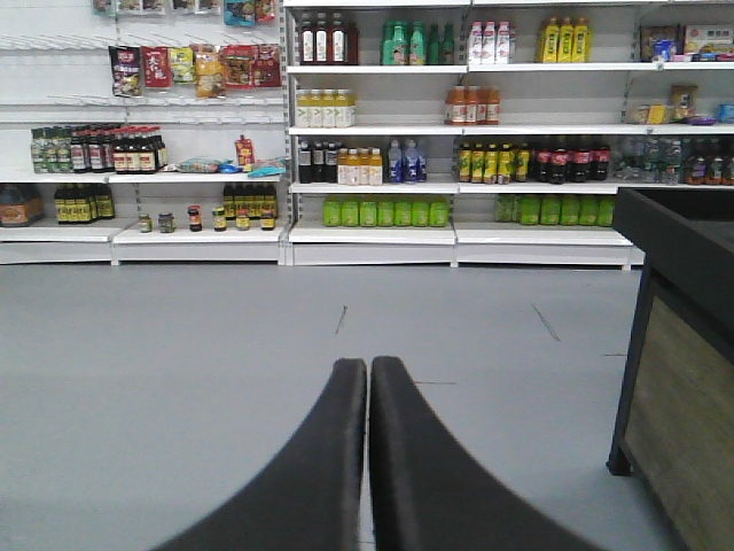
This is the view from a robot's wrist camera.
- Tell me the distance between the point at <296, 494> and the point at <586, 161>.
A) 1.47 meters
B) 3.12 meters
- B
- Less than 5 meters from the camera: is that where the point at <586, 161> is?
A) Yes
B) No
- A
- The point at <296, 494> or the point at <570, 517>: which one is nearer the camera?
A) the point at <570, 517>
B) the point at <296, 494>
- B
